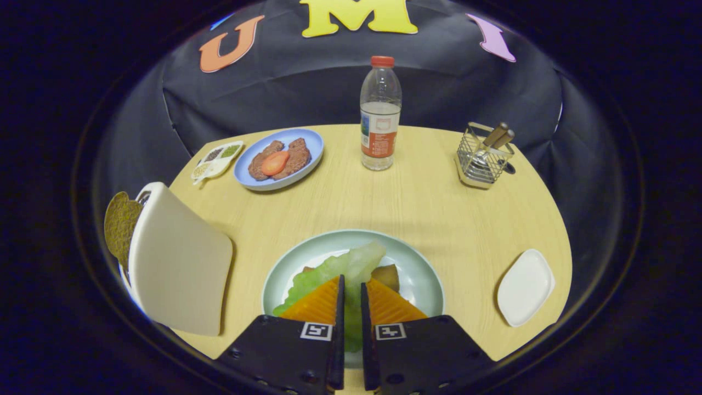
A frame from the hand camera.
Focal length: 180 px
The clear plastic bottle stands 20.3 cm high.
